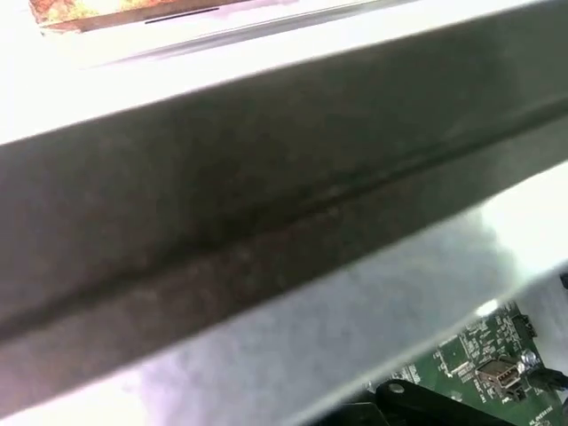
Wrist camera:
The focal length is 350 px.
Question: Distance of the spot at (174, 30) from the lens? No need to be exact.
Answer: About 8 inches.

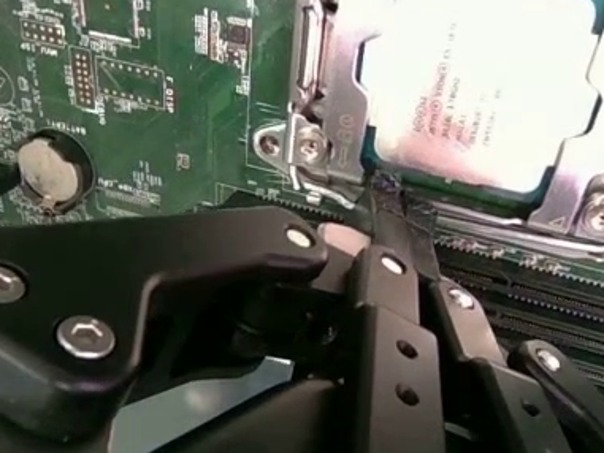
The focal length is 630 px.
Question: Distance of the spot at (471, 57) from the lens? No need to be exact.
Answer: About 5 inches.

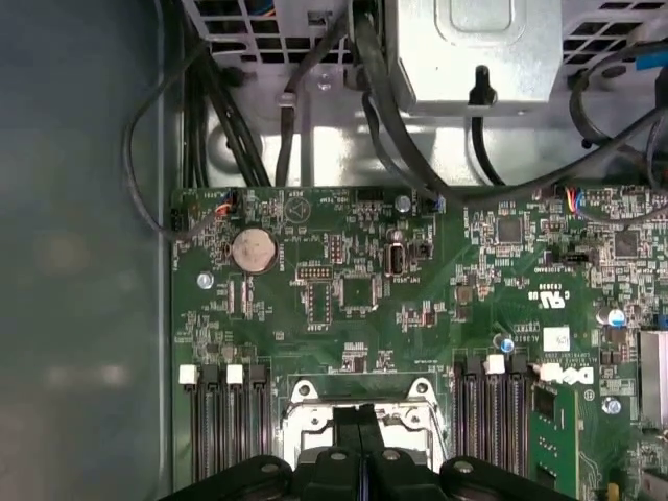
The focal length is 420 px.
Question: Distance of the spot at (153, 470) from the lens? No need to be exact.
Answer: About 7 inches.

